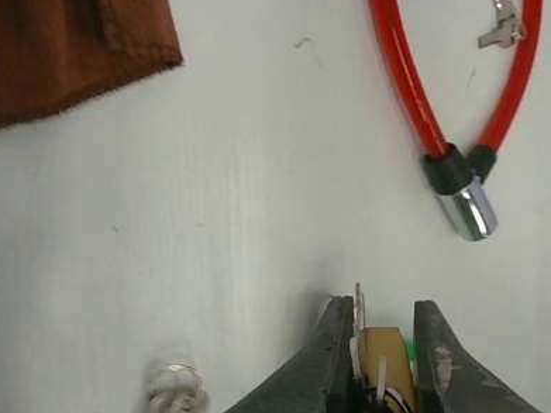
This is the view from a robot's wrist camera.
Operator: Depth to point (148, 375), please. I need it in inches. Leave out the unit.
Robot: 9.5
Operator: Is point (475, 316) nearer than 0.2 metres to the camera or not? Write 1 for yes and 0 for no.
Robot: 0
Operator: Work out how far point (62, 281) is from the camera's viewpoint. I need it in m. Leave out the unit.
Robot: 0.222
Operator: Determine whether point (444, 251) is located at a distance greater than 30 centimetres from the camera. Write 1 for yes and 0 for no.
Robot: 1
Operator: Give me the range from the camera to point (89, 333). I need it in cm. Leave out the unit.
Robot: 22.8
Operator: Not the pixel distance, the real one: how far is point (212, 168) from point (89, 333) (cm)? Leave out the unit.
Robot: 7.7
